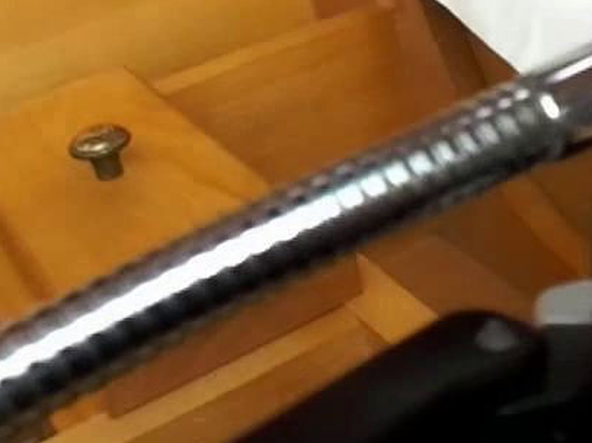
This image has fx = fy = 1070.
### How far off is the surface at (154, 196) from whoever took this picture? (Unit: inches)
15.0 inches

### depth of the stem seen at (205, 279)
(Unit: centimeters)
12.5 centimeters

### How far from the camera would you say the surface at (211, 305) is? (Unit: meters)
0.126 meters

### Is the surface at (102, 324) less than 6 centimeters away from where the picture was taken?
no

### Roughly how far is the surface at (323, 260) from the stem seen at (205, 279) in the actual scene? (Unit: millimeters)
15 millimeters

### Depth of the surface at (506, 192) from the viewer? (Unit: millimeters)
532 millimeters

